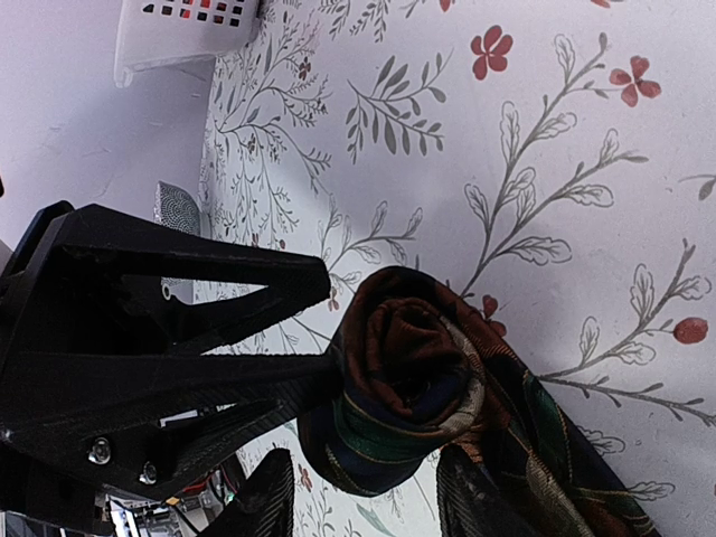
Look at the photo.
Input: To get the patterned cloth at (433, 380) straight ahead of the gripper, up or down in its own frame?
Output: up
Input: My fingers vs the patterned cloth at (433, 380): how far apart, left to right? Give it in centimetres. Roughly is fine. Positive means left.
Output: -2
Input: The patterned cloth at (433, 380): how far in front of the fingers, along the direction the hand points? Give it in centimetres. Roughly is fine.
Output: 1
